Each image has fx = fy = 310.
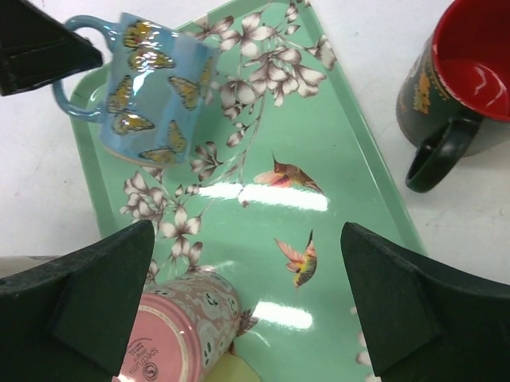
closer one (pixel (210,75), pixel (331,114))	pixel (210,75)
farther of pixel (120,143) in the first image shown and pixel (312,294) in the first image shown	pixel (312,294) in the first image shown
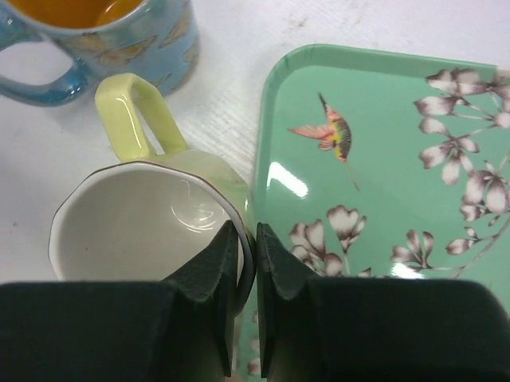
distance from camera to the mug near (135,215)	0.168 m
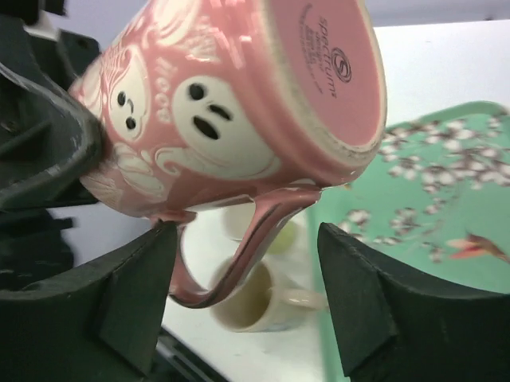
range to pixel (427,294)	0.063 m
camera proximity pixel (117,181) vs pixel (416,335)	pixel (416,335)
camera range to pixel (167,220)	0.141 m
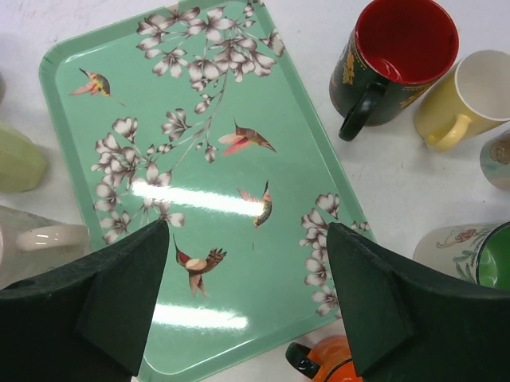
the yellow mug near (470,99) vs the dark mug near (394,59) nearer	the yellow mug
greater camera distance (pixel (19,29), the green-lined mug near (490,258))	pixel (19,29)
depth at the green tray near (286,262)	0.370 m
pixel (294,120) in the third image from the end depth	0.252 m
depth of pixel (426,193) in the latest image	0.392 m
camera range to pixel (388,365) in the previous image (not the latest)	0.076 m
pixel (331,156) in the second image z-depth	0.254 m
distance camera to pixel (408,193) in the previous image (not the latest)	0.457 m
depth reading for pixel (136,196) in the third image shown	0.129 m
